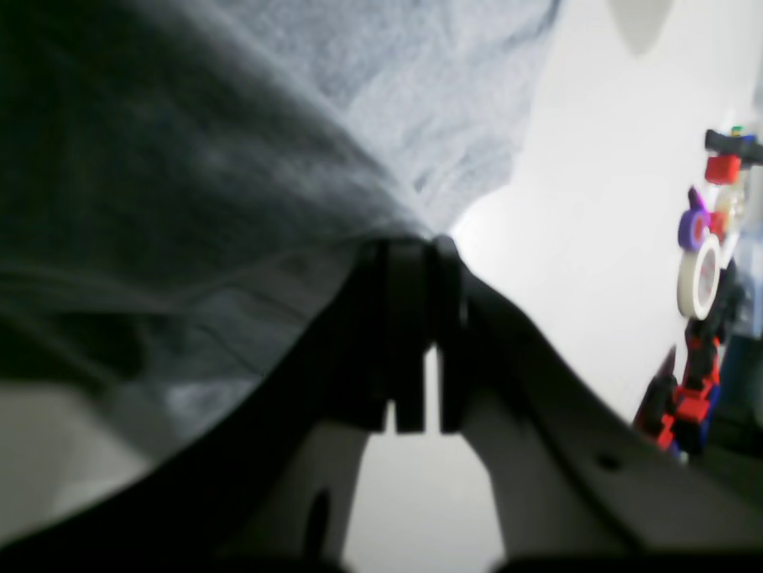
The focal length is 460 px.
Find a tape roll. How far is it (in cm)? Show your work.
Pixel: (698, 270)
Opposite edges: (692, 317), (705, 237)
Size in the image = sqrt((705 - 692)^2 + (317 - 237)^2) = 81 px
Real size ≈ 10.7 cm
Depth = focal length * real size / size in the image = 460 * 10.7 / 81 = 60.8 cm
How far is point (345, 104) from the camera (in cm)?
21.1
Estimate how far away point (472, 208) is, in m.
0.284
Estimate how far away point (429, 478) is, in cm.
29.3
